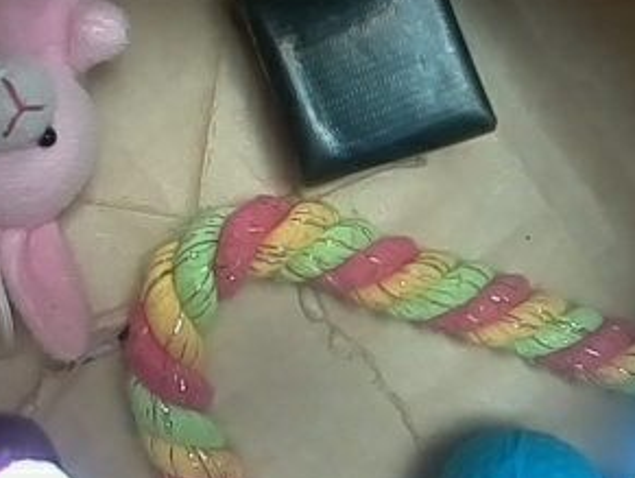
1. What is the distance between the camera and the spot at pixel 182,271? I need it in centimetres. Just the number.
14.9
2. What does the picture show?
A twisted pink, yellow and green rope-like cane lies on a creased tan surface, with a pink plush toy, a dark box and a blue rounded object around it.
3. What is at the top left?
A pink plush toy
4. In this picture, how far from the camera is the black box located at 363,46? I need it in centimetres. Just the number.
14.9
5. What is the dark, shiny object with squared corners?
It is a black box.
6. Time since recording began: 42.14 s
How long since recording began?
It has been 42.14 s since recording began.
